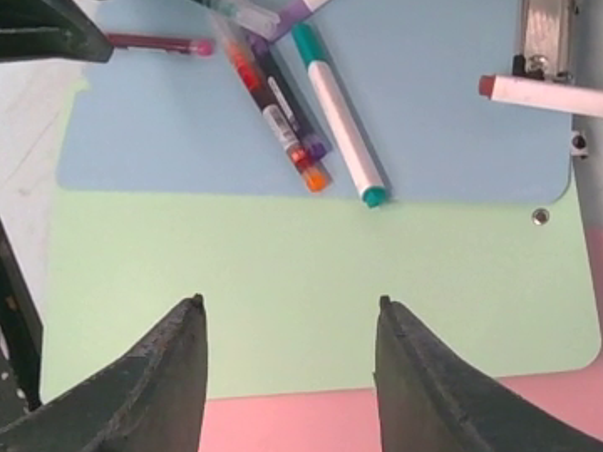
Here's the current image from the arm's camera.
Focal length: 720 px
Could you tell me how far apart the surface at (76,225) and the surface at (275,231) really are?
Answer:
13.7cm
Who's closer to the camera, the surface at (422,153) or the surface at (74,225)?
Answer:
The surface at (422,153)
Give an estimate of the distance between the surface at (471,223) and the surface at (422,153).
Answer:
4.6cm
